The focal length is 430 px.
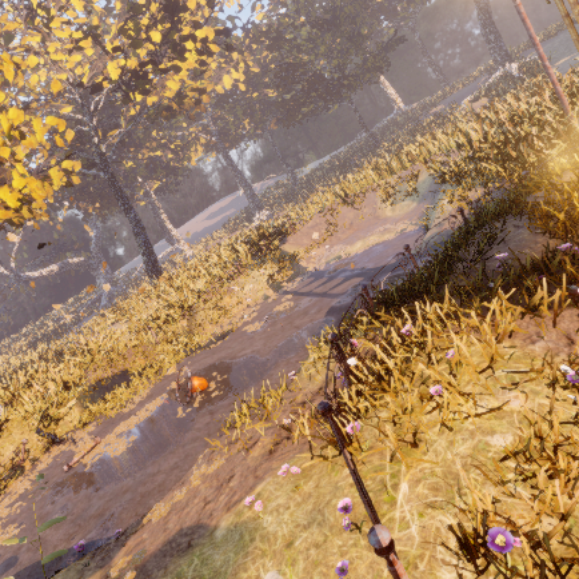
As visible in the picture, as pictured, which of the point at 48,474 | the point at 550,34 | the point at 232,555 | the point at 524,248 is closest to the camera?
the point at 232,555

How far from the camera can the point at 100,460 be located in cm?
1074

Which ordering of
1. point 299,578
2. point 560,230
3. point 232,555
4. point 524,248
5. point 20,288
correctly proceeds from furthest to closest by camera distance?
point 20,288
point 524,248
point 560,230
point 232,555
point 299,578

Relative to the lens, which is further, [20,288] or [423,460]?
[20,288]

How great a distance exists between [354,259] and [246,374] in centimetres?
814

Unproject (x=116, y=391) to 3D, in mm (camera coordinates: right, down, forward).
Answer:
(-6436, 3687, 15630)

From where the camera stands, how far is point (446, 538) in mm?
4031

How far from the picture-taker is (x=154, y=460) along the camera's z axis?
9.35 m

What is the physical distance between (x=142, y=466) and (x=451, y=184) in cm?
1309

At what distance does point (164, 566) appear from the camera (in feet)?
18.9

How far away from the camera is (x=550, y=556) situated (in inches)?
131

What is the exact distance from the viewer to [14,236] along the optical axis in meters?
14.3

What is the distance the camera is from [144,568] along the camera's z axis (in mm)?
6047

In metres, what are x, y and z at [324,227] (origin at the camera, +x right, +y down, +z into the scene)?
(1.79, -3.48, 23.20)

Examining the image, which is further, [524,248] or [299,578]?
[524,248]

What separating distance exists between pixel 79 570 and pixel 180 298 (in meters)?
14.0

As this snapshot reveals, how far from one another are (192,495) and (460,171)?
13338 millimetres

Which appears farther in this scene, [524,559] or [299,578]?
[299,578]

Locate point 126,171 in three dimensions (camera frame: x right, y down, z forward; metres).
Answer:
(-20.26, -14.67, 49.39)

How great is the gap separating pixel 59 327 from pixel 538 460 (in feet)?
184

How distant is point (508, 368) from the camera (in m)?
5.07

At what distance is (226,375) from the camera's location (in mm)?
12186

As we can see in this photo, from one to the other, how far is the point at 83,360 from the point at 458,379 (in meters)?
15.8
